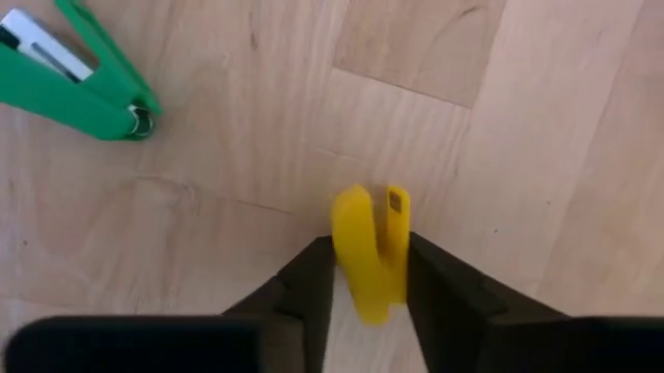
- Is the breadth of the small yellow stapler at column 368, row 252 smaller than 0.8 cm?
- No.
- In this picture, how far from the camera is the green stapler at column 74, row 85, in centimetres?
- Approximately 7.7 cm.
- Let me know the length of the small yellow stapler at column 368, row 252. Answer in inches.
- Approximately 1.6 in.
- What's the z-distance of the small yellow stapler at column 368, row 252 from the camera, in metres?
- Approximately 0.093 m.
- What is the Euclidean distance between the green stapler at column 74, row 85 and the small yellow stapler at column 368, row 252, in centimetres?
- Approximately 8.3 cm.
